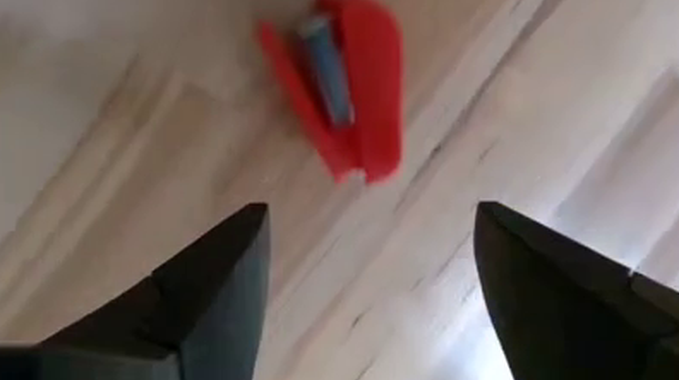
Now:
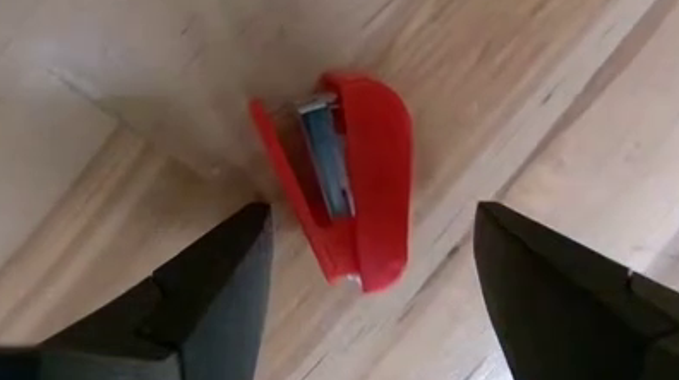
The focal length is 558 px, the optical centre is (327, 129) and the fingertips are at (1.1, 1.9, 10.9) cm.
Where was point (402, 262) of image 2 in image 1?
[397, 157]
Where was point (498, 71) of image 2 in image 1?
out of view
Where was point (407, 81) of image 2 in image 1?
out of view
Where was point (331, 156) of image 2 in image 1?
[333, 69]
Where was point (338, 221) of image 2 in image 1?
[340, 126]
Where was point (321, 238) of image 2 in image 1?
[326, 142]
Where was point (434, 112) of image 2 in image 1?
[419, 22]
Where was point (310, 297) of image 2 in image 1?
[319, 193]
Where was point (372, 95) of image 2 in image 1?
[368, 17]
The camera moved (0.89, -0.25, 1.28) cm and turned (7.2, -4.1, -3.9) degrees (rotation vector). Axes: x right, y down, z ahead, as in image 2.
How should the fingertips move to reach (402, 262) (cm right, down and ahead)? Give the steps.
In image 1: (397, 157)
Lens distortion: small
Corrected for the turn = (397, 157) rotated by (-7.2, 4.1, 3.9) degrees = (435, 235)
Parallax in x = 435 - 402 = 33 px
Pixels from centre = 435 - 327 = 108 px
Depth = (focal length * move right - pixels from centre * move ahead) / parallax = (558 * 0.89 - 108 * 1.28) / 33 = (496.62 - 138.24) / 33 = 358.38 / 33 = 10.9 cm
Right of the camera = (x - centre x) * depth / focal length = (402 - 327) * 10.9 / 558 = 1.5 cm
Down from the camera = (y - centre y) * depth / focal length = (262 - 129) * 10.9 / 558 = 2.6 cm
From the fingertips = (right, down, depth) - fingertips = (1.5, 2.6, 10.9) - (1.1, 1.9, 10.9) = (0.4, 0.7, 0.0) cm
Between the fingers? yes
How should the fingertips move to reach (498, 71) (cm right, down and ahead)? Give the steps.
In image 1: out of view, so can't triangulate
Estimated depth: about 11.4 cm
Right of the camera = (x - centre x) * depth / focal length = (498 - 327) * 11.4 / 558 = 3.5 cm
Down from the camera = (y - centre y) * depth / focal length = (71 - 129) * 11.4 / 558 = -1.2 cm
From the fingertips = (right, down, depth) - fingertips = (3.5, -1.2, 11.4) - (1.1, 1.9, 10.9) = (2.4, -3.1, 0.5) cm
Between the fingers? no
